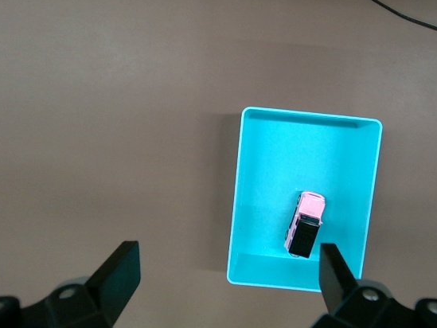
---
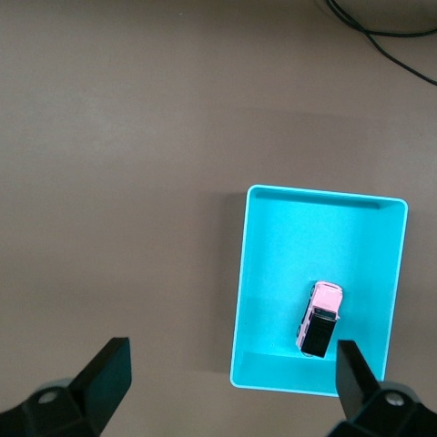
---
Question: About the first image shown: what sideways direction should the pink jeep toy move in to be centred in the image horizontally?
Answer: left

